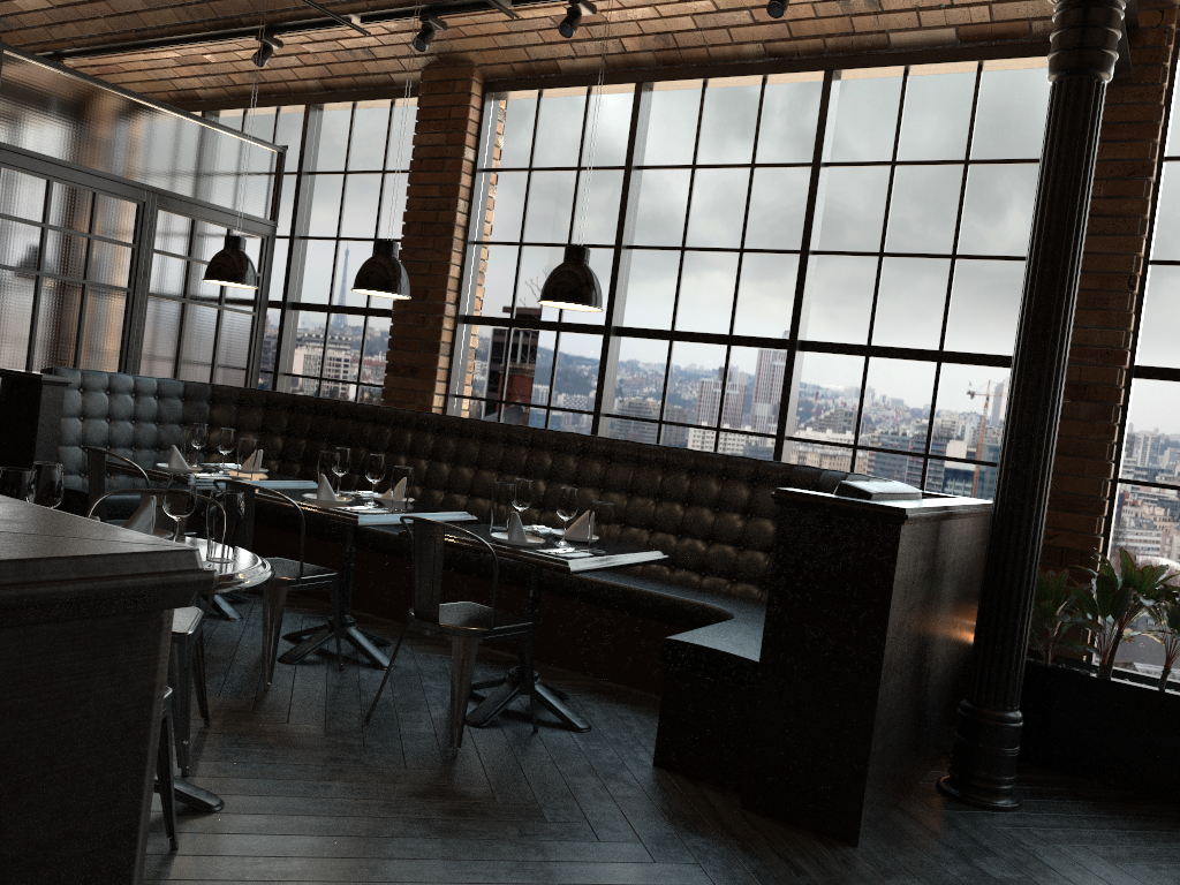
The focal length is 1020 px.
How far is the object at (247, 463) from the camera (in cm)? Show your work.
Edge pixels: (225, 467), (262, 460)
True size ~ 21.1 cm
Size in pixels = sqrt((262 - 225)**2 + (467 - 460)**2) = 38 px
Depth = focal length * true size / size in pixels = 1020 * 21.1 / 38 = 566.4 cm
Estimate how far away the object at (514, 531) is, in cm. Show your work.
Edge pixels: (509, 513), (542, 545)
True size ~ 19.2 cm
Size in pixels = sqrt((542 - 509)**2 + (545 - 513)**2) = 46 px
Depth = focal length * true size / size in pixels = 1020 * 19.2 / 46 = 425.7 cm
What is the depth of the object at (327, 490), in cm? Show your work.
Edge pixels: (318, 476), (351, 502)
True size ~ 20.0 cm
Size in pixels = sqrt((351 - 318)**2 + (502 - 476)**2) = 42 px
Depth = focal length * true size / size in pixels = 1020 * 20.0 / 42 = 485.7 cm
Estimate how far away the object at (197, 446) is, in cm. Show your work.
Edge pixels: (199, 423), (195, 465)
True size ~ 23.6 cm
Size in pixels = sqrt((199 - 195)**2 + (465 - 423)**2) = 42 px
Depth = focal length * true size / size in pixels = 1020 * 23.6 / 42 = 573.1 cm
